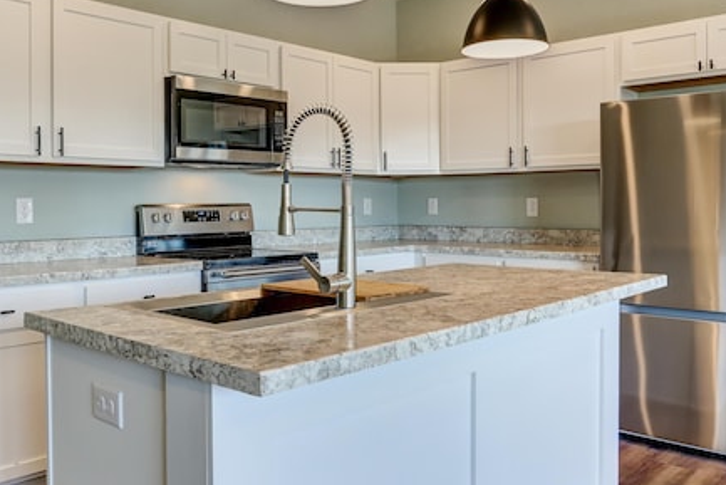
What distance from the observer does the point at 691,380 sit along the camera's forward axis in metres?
3.30

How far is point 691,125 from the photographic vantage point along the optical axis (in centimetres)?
318

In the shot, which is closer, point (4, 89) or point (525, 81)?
point (4, 89)

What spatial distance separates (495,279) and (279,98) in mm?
1924

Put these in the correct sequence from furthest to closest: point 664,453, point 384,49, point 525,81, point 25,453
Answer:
1. point 384,49
2. point 525,81
3. point 664,453
4. point 25,453

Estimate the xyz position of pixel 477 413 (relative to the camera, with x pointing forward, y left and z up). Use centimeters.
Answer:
(183, -30, -44)

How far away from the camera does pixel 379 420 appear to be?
155 cm

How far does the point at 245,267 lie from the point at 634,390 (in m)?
1.99

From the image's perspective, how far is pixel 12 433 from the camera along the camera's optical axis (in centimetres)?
260

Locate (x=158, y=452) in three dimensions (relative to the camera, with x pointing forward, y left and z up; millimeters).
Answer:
(1347, 400, -408)

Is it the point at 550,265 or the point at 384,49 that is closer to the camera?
the point at 550,265

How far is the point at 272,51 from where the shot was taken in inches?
150

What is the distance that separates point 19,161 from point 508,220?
3026 millimetres

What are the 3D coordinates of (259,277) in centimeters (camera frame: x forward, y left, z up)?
(334, 51, -17)

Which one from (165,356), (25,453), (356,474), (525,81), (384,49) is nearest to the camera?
(165,356)

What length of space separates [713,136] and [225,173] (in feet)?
8.25

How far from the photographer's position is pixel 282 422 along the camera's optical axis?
134 cm

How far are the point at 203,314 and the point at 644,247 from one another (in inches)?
92.2

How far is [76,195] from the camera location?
3298mm

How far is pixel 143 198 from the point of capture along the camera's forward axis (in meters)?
3.58

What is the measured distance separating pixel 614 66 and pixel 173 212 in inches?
99.2

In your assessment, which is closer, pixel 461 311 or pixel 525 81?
pixel 461 311

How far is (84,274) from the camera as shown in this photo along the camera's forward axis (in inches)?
107
